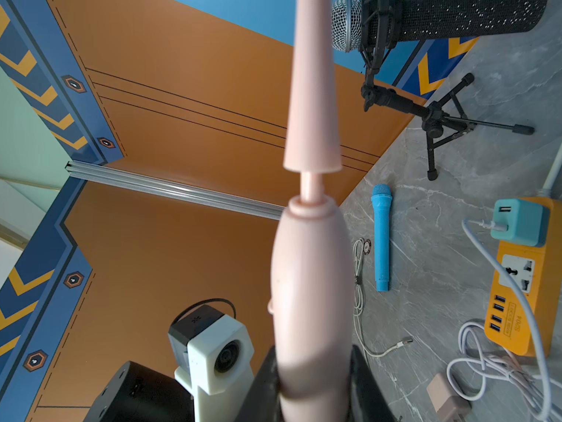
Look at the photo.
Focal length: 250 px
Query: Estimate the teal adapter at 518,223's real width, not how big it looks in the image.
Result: Around 5.4 cm.
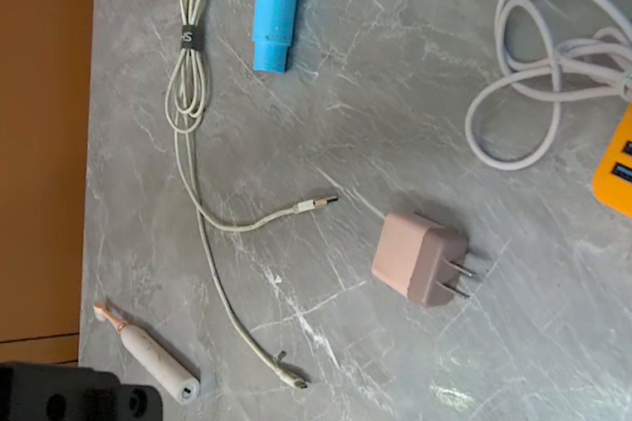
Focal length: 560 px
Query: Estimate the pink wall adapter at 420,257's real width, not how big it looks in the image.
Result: Around 5.1 cm.
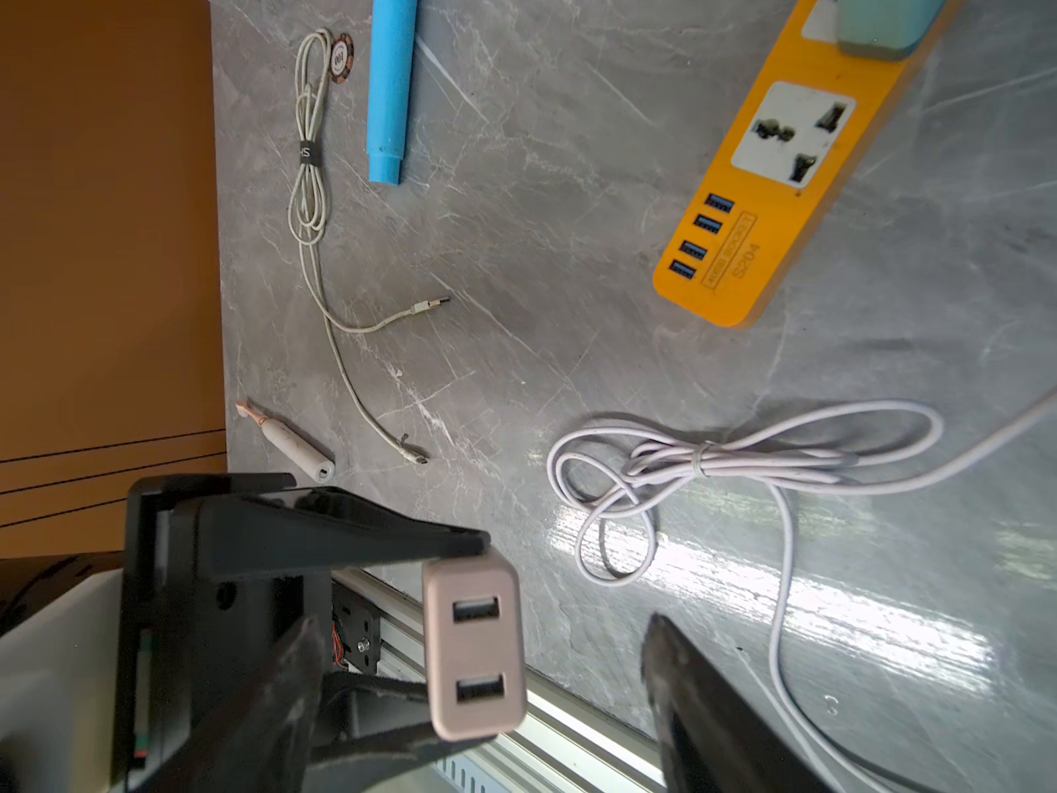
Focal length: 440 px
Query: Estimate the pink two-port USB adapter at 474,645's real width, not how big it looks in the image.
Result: Around 2.7 cm.
